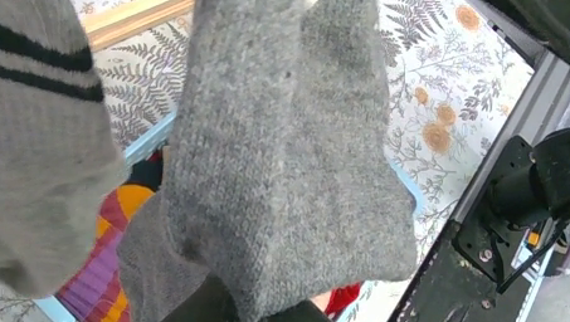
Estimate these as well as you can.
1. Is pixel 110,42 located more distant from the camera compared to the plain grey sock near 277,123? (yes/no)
yes
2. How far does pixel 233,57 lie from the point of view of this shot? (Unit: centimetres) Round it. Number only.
10
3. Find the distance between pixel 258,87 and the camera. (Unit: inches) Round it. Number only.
4
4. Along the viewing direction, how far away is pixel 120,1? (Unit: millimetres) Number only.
544
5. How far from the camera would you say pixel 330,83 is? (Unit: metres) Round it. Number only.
0.13
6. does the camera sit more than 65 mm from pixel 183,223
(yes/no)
yes
